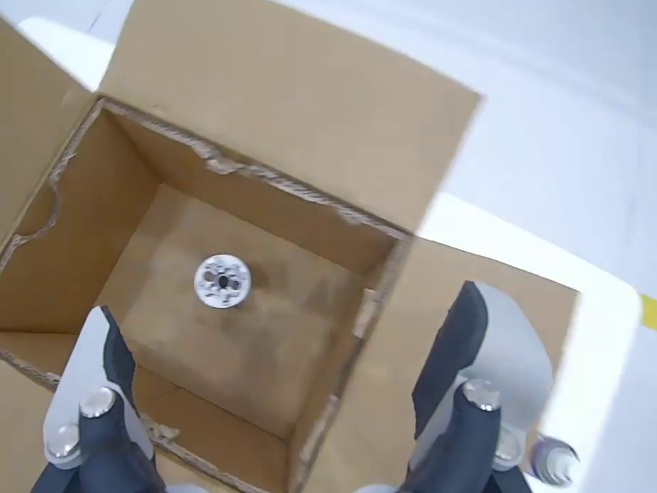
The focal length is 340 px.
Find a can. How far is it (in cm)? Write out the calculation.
Pixel: (551, 460)
Edges: (544, 483), (561, 440)
Size in pixels = √((561 − 544)² + (483 − 440)²) = 46 px
Physical size ≈ 4.2 cm
Distance = focal length × physical size / size in pixels = 340 × 4.2 / 46 = 31.0 cm
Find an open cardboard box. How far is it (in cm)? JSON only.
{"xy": [286, 111], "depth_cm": 28.0}
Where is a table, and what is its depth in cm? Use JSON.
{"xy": [512, 243], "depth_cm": 44.0}
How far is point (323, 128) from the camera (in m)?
0.277
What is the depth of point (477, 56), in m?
1.197
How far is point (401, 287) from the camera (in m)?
0.269
